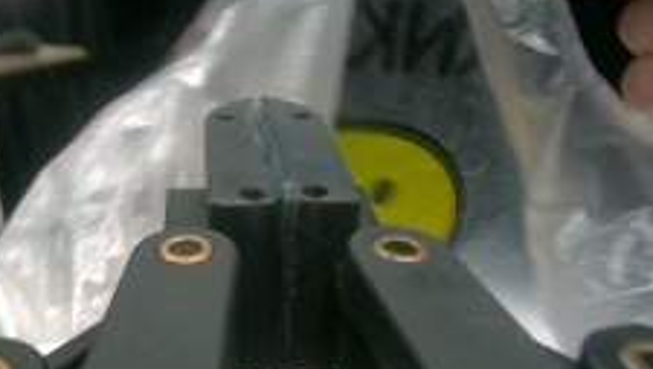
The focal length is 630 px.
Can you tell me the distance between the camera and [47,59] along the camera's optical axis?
1.313m

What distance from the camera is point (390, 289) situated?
0.241 feet

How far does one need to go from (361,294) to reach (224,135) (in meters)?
0.045

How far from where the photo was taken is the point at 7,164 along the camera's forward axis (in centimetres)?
166.8

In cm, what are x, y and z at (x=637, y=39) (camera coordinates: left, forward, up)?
(-9.3, 21.0, 4.4)

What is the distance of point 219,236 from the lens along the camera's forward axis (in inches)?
3.10

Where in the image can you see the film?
[538,138]

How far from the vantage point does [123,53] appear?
5.583 feet

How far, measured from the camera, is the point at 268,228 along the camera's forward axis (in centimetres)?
8.8

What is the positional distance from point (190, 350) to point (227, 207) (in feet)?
0.096

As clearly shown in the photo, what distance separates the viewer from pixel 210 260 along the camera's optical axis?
0.074 meters

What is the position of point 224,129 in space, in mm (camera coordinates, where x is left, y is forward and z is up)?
(19, 113, 10)

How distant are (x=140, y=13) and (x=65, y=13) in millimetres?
208

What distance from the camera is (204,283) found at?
70 mm

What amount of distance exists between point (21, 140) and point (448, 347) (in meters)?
1.855
